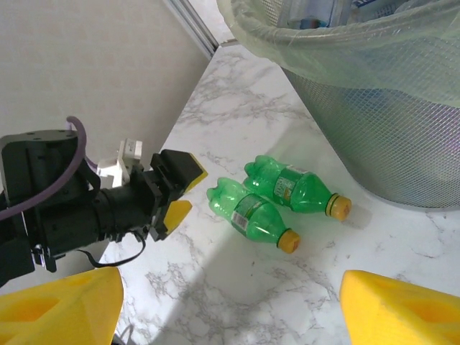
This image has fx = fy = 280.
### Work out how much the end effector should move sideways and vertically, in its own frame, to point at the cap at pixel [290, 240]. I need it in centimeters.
The gripper should go 7.8 centimeters to the right and 16.7 centimeters down.

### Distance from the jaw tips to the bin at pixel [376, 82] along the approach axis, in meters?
I'd say 0.100 meters.

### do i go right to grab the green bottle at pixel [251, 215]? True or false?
True

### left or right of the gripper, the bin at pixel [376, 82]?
That's right.

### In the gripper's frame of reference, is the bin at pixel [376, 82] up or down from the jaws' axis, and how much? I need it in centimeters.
The gripper's vertical error to the bin at pixel [376, 82], expressed in its own frame, is 5.3 centimeters up.

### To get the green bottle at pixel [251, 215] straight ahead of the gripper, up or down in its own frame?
It's down in the gripper's frame.

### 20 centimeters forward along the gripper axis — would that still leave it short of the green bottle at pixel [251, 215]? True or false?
True

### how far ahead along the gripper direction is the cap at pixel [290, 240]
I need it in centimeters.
24.1 centimeters or so.

